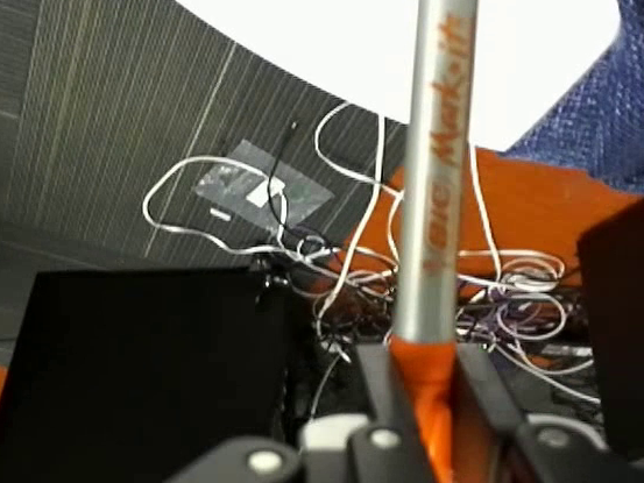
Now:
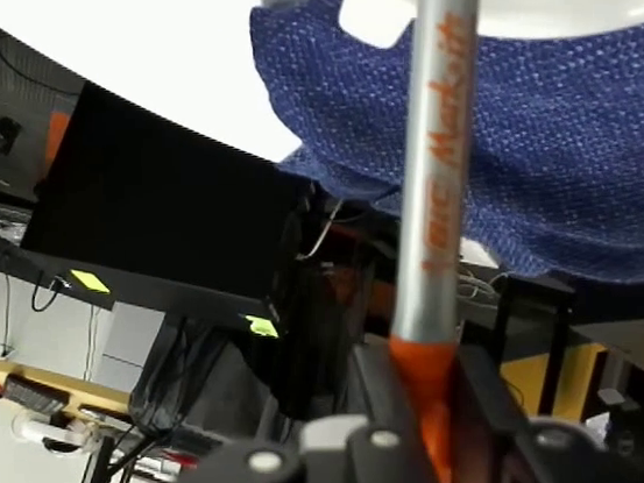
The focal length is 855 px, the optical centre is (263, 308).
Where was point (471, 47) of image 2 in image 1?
moved
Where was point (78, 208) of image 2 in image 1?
[33, 448]
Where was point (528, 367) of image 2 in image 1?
out of view
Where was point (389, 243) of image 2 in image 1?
hidden
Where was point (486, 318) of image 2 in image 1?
out of view
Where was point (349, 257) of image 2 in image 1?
hidden
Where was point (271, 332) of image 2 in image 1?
out of view
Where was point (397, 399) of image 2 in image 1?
on the gripper
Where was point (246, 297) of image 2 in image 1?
out of view
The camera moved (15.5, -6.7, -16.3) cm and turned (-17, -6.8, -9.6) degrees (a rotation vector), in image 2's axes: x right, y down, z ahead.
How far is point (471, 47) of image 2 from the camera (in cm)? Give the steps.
Same point in image 1: it moved, so can't triangulate
Depth ≈ 14.8 cm
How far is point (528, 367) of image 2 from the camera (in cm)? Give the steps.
Same point in image 1: out of view, so can't triangulate
Depth ≈ 277.5 cm
